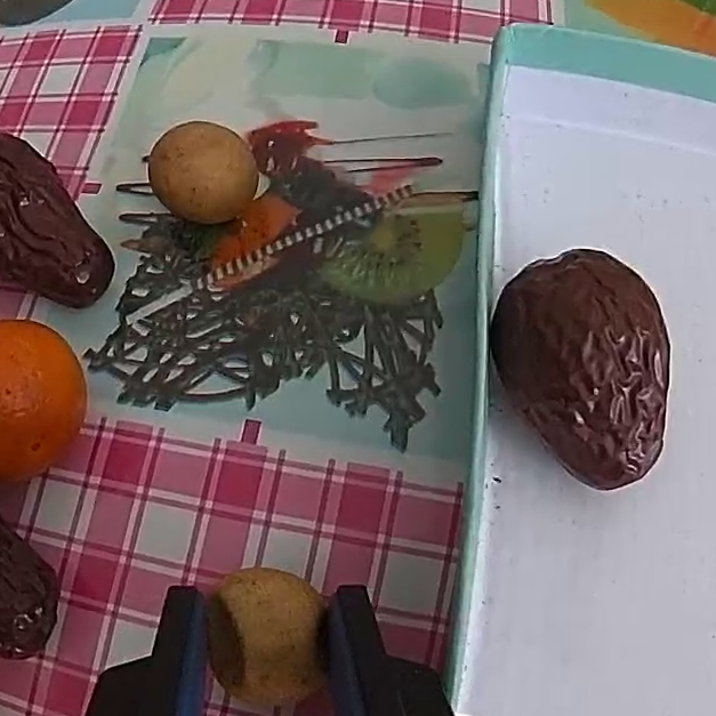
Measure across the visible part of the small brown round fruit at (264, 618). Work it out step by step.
Real size: about 2.6 cm
Endpoints: (262, 708), (266, 567)
Apparent size = sqrt((266 - 262)^2 + (708 - 567)^2) = 141 px
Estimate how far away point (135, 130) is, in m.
0.179
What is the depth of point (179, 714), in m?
0.083
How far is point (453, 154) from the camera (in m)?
0.164
